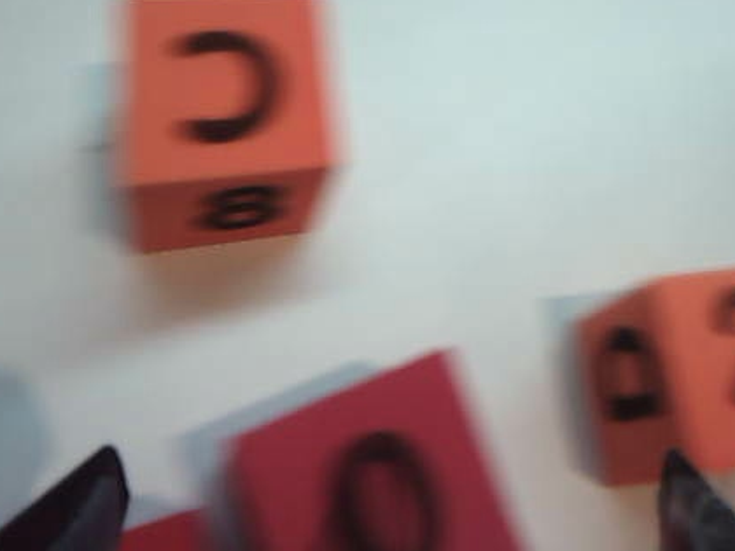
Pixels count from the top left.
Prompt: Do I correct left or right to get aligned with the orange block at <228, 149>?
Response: Left

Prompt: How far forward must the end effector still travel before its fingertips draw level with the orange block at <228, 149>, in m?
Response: 0.10 m

